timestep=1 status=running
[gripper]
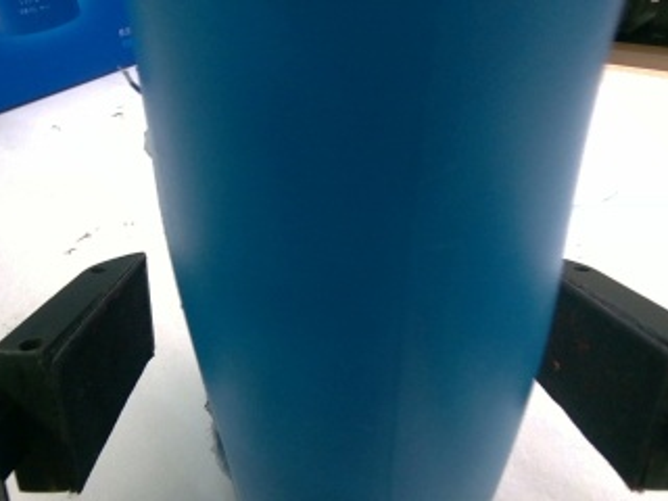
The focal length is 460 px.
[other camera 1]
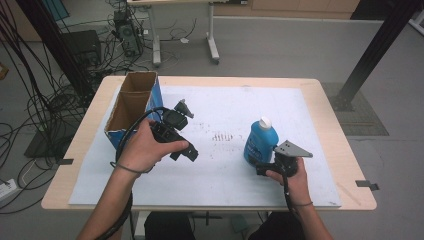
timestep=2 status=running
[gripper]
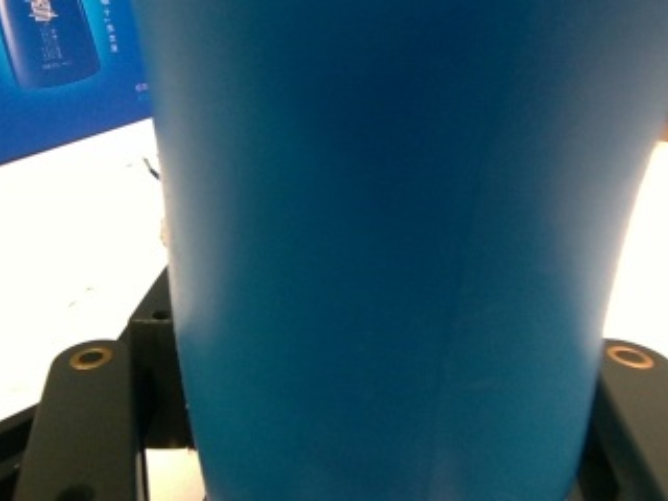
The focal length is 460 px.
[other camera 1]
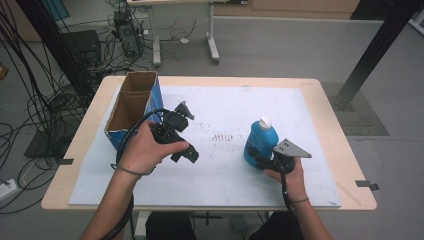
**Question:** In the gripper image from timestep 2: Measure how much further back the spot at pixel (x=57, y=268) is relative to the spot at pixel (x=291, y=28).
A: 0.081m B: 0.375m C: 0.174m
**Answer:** C

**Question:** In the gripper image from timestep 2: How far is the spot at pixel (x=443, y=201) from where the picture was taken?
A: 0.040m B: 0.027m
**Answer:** A

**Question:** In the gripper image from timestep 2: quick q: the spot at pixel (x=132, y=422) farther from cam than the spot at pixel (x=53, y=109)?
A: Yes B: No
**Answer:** B

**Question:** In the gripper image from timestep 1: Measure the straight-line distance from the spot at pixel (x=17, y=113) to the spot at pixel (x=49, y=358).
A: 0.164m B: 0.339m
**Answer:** B

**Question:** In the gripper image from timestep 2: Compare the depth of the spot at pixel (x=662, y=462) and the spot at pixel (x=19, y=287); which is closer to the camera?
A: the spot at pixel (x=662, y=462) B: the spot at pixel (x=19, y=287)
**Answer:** A

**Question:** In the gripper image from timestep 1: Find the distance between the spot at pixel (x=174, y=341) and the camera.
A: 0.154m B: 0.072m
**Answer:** A

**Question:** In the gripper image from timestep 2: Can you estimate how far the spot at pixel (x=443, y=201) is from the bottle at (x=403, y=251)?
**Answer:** 0.006m

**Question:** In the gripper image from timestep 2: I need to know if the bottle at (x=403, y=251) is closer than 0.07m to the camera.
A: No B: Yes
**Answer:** B

